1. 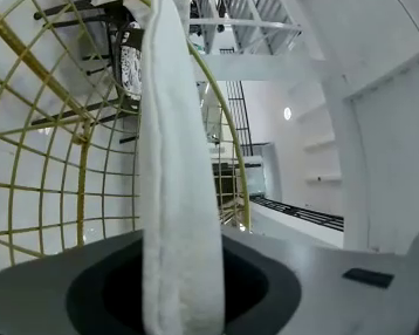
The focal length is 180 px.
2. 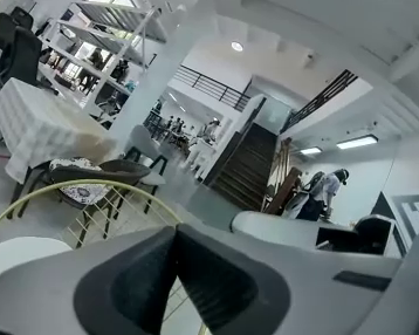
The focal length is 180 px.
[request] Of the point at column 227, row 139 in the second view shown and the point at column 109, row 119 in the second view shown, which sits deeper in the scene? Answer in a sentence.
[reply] That would be the point at column 227, row 139 in the second view shown.
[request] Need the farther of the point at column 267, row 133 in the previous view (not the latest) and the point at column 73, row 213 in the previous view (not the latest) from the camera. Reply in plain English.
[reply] Looks like the point at column 267, row 133 in the previous view (not the latest).
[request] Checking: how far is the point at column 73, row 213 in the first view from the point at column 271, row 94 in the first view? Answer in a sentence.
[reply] That's roughly 7.94 m.
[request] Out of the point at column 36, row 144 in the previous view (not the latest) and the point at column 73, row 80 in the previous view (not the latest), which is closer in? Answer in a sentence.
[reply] The point at column 36, row 144 in the previous view (not the latest) is closer.
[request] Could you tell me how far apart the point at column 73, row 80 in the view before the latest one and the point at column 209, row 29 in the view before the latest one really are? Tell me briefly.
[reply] Somewhere around 1.35 m.
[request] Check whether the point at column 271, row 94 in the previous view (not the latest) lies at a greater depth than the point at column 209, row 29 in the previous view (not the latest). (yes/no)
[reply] yes
